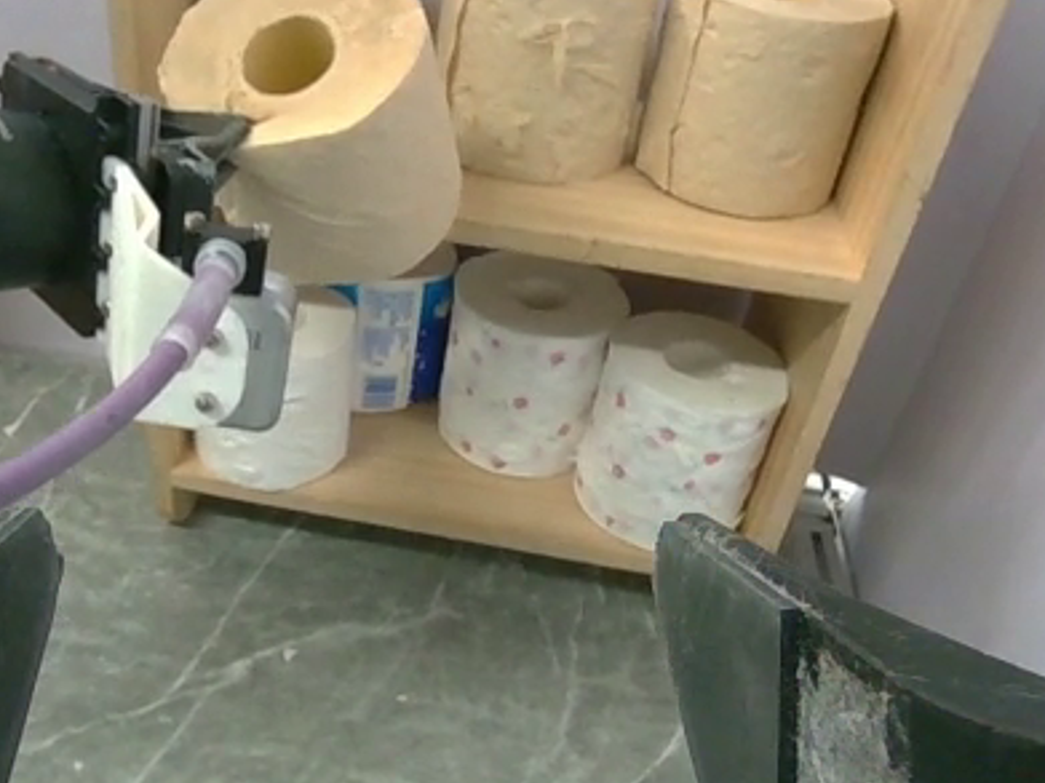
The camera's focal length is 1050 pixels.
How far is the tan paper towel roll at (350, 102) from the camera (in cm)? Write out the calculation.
True size ≈ 8.7 cm
Edge pixels: (239, 166), (430, 58)
Size in the image = √((430 - 239)² + (166 - 58)²) = 219 px
Distance = focal length × true size / size in the image = 1050 × 8.7 / 219 = 41.7 cm
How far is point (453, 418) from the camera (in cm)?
71.8
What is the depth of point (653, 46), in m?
0.574
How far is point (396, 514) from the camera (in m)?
0.685
